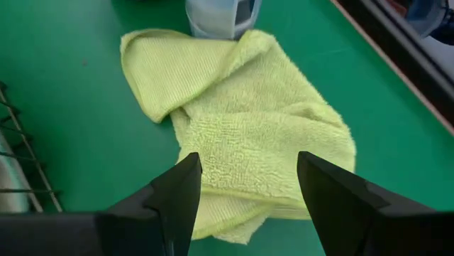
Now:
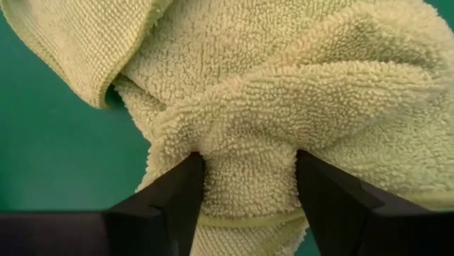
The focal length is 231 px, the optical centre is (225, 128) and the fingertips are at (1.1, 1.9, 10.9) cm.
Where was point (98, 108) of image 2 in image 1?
[155, 122]
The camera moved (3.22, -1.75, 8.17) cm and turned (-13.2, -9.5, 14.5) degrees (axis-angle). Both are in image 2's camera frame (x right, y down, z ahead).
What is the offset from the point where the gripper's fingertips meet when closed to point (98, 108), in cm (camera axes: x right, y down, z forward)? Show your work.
In image 1: (155, 122)
Lens distortion: small
Corrected for the turn = (155, 122) rotated by (13.2, 9.5, -14.5) degrees = (188, 82)
Parallax in x = 188 - 98 = 90 px
Pixels from centre = 188 - 225 = -37 px
Depth = (focal length × move right - pixels from centre × move ahead) / parallax = (231 × 3.22 - (-37) × 8.17) / 90 = (743.82 - (-302.29)) / 90 = 1046.11 / 90 = 11.6 cm
Right of the camera = (x - centre x) × depth / focal length = (98 - 225) × 11.6 / 231 = -6.4 cm
Down from the camera = (y - centre y) × depth / focal length = (108 - 128) × 11.6 / 231 = -1.0 cm
Offset = (right, down, depth) - fingertips = (-6.4, -1.0, 11.6) - (1.1, 1.9, 10.9) = (-7.5, -2.9, 0.7) cm
Between the fingers? no
